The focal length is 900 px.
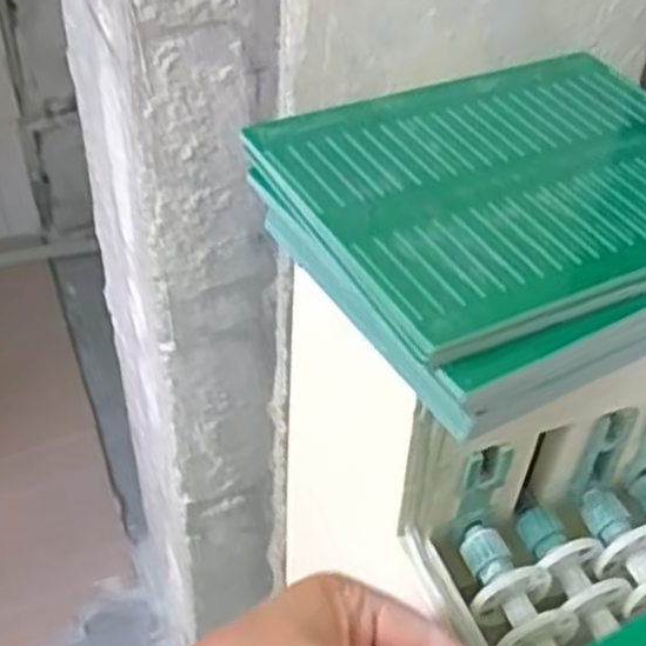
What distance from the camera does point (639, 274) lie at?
0.356 meters

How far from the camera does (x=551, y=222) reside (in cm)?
37.6

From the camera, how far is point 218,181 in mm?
763

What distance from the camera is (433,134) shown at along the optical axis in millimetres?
423

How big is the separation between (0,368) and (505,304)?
1712mm

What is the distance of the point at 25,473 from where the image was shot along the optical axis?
1833mm

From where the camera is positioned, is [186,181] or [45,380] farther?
[45,380]

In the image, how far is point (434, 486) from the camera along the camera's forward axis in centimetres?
41.2

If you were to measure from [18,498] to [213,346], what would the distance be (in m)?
1.123

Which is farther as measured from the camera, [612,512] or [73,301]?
[73,301]

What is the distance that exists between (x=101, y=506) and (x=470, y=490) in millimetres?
1520

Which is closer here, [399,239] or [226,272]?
[399,239]

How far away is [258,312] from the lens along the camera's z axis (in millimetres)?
869

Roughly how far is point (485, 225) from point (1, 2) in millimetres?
1985

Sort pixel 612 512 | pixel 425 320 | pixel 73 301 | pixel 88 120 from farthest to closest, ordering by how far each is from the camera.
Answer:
pixel 73 301 > pixel 88 120 > pixel 612 512 > pixel 425 320

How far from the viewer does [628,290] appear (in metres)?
0.352

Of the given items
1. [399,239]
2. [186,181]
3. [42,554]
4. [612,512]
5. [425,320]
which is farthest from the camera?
[42,554]

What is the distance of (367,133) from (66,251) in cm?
217.2

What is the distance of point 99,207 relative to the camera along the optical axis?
1.061 meters

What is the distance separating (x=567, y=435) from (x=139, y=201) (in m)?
0.460

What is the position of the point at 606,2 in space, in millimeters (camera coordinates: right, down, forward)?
(237, -267, 756)

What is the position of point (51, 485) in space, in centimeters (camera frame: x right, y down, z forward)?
(-54.3, 32.7, 182.7)

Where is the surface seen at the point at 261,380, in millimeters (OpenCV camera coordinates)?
(-63, 60, 941)
